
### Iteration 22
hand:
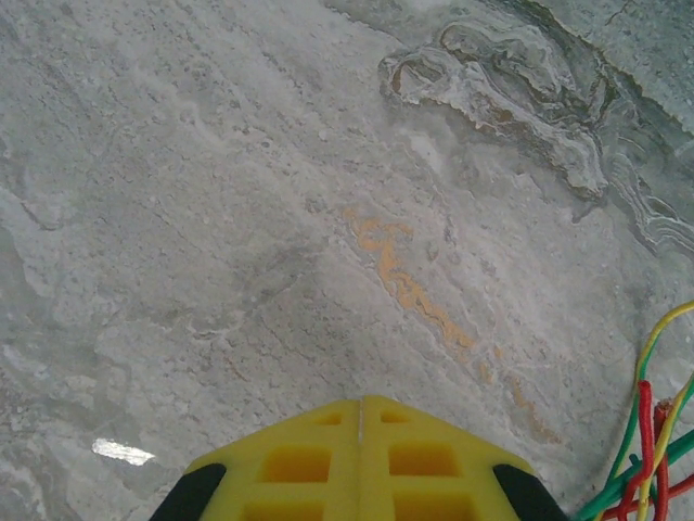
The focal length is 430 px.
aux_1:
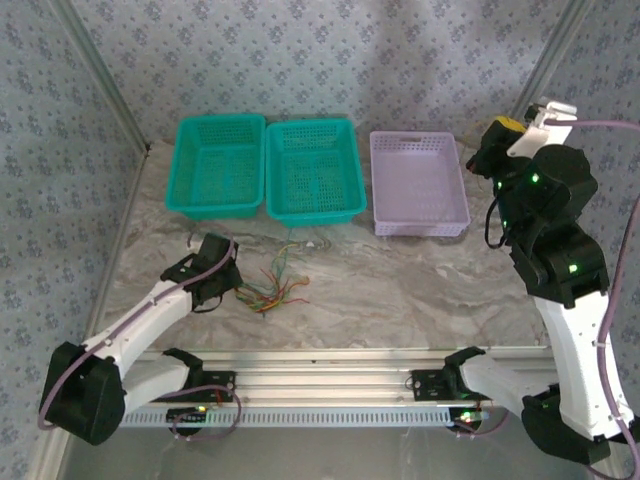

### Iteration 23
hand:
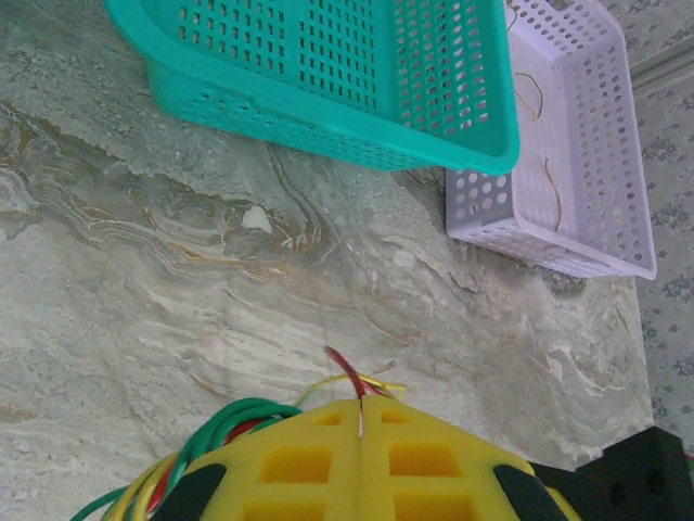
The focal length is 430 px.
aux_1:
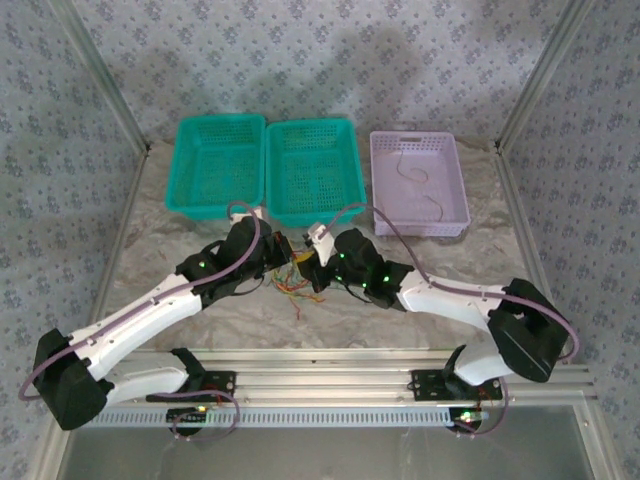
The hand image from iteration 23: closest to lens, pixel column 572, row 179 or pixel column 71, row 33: pixel column 71, row 33
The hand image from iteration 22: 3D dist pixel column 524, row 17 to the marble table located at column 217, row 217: 0.15 m
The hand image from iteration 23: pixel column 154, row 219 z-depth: 0.25 m
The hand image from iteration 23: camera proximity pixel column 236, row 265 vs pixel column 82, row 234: pixel column 82, row 234
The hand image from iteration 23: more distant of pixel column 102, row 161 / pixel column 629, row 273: pixel column 629, row 273
